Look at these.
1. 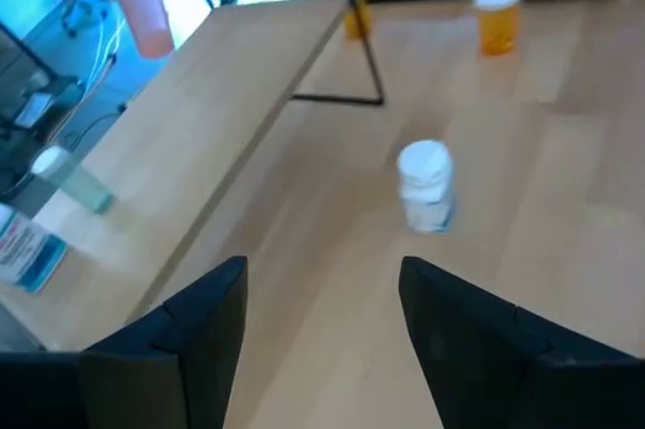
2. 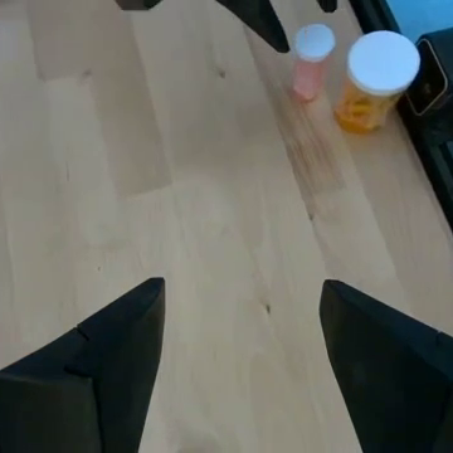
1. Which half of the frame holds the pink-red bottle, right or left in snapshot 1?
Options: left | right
left
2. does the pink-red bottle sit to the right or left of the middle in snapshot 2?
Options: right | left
right
